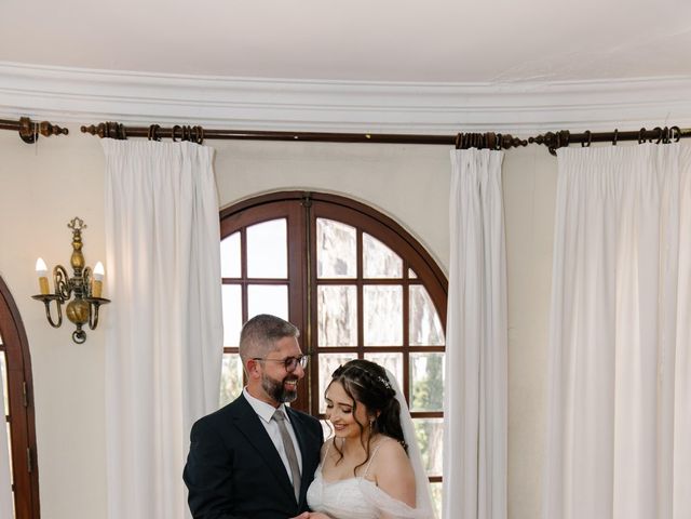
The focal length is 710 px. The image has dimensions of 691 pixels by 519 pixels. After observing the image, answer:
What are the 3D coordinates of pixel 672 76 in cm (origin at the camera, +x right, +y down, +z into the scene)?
(163, -91, 353)

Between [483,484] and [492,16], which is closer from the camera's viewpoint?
[492,16]

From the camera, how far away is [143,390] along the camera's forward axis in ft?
11.5

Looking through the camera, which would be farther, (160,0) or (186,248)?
(186,248)

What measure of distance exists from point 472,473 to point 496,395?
42 cm

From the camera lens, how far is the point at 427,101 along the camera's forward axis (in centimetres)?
374

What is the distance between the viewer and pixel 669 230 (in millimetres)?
3598

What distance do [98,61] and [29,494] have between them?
2184 millimetres

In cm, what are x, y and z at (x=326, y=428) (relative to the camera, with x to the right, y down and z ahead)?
(-10, 93, 389)

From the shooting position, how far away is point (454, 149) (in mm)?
3771

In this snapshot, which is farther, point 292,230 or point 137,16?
point 292,230

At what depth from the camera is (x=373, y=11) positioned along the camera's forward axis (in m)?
2.79

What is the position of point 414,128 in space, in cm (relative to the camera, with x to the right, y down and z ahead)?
(37, -71, 382)

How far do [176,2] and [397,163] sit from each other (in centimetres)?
156

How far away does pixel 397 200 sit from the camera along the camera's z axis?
388 cm

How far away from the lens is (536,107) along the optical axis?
377cm

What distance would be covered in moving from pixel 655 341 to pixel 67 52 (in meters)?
3.15

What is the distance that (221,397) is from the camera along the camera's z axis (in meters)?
3.83

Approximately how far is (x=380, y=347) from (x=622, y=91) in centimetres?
185

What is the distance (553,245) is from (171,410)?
7.15ft

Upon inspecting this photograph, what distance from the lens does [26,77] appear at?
11.3 ft
